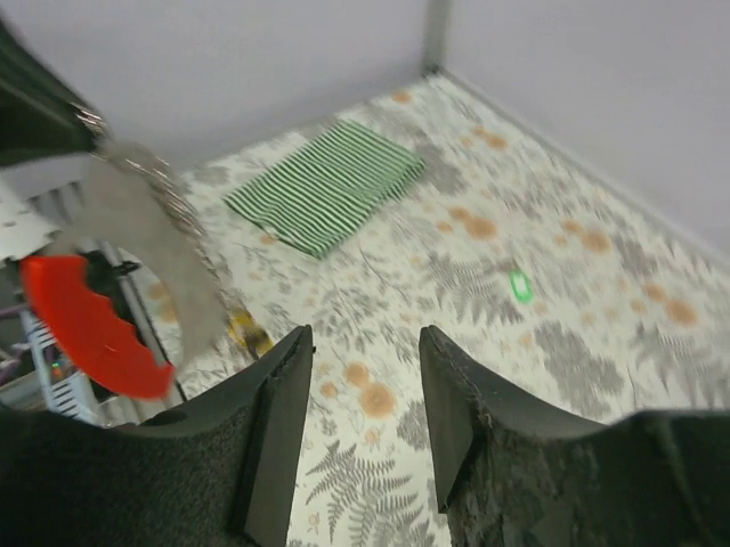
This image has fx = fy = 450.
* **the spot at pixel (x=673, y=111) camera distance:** 62 cm
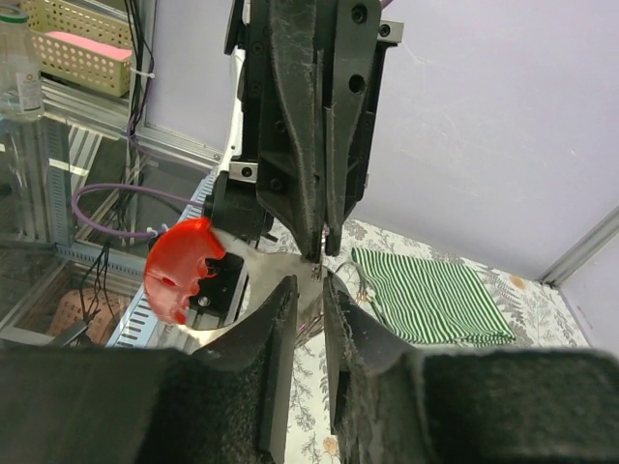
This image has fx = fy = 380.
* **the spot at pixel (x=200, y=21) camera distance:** 64 cm
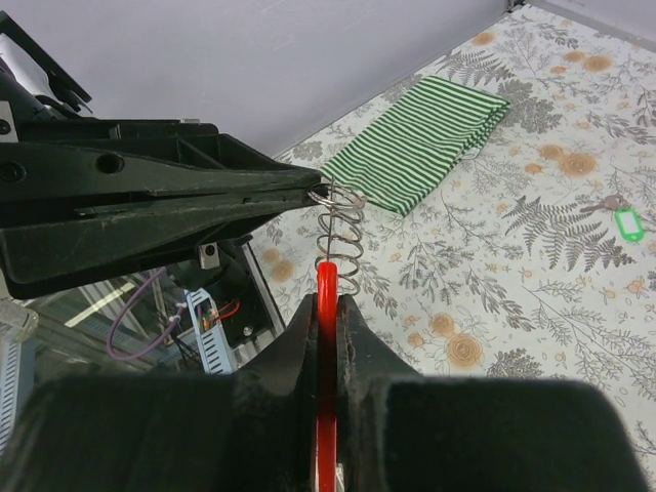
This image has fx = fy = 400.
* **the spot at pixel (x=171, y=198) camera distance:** 16 cm
